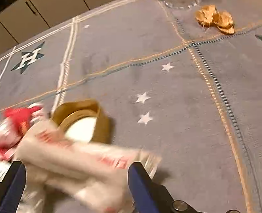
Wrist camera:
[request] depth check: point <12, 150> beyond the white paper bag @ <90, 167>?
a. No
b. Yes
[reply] b. Yes
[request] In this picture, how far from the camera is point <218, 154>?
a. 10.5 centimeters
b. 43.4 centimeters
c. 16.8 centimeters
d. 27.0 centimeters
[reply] c. 16.8 centimeters
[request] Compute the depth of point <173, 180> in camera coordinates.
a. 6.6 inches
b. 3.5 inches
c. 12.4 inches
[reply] a. 6.6 inches
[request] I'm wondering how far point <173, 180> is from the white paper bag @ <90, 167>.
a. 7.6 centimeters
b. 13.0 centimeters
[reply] a. 7.6 centimeters
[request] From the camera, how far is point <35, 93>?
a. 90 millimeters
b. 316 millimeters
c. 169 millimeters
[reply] b. 316 millimeters
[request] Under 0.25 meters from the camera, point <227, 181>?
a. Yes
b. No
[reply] a. Yes
